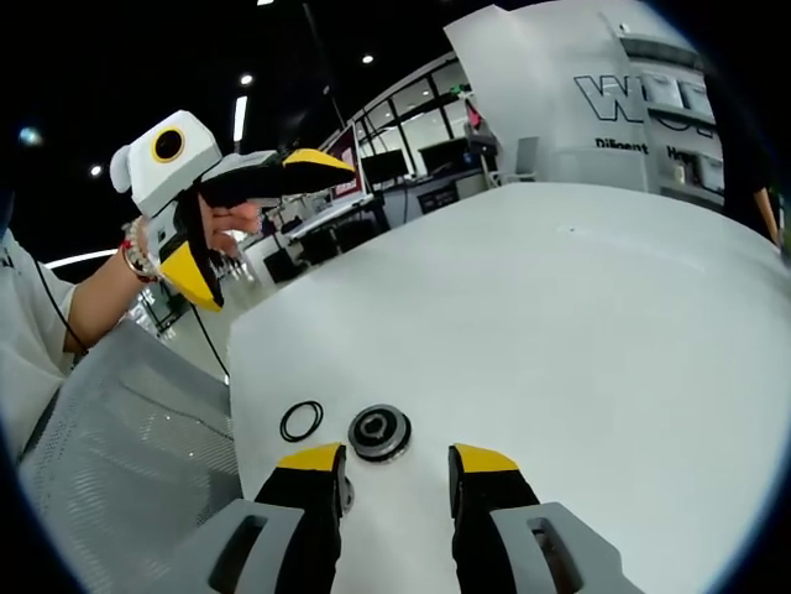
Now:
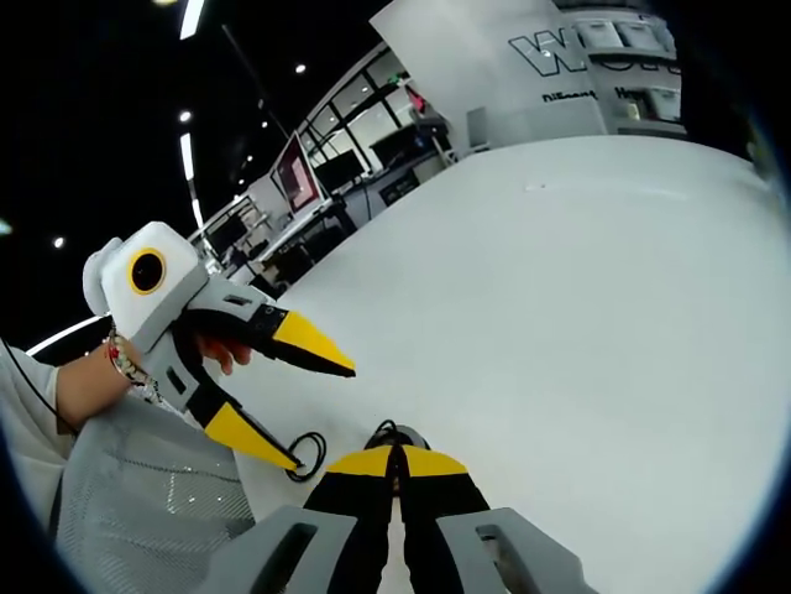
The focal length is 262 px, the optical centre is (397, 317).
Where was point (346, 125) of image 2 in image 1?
[400, 124]
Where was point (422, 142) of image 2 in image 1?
[469, 158]
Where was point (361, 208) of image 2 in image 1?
[398, 209]
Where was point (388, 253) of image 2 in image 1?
[416, 258]
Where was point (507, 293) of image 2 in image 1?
[514, 320]
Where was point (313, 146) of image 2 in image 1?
[363, 136]
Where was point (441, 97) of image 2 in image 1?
[498, 118]
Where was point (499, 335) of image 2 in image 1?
[498, 355]
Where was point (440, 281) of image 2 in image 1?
[458, 296]
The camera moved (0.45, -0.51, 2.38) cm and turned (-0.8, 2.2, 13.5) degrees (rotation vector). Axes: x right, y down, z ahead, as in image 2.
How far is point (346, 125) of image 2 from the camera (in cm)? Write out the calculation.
Same point in image 1: (400, 124)
Lens distortion: too large to triangulate
Depth ~ 326.6 cm
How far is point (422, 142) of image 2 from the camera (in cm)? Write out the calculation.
Same point in image 1: (469, 158)
Lens distortion: too large to triangulate
Depth ~ 208.6 cm
